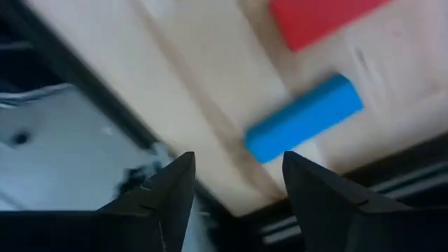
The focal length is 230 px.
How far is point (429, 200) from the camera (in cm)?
17.7
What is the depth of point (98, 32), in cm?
13.2
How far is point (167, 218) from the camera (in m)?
0.06
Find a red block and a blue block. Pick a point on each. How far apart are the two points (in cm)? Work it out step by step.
Red block: pixel (309, 18), depth ≈ 11.7 cm
Blue block: pixel (332, 102), depth ≈ 13.7 cm
Offset in the image plane ≈ 4.7 cm
Depth offset = 13.7 - 11.7 = 2.0 cm
Distance = √(offset in the image plane² + depth offset²) = √(4.7² + 2.0²) = 5.1 cm
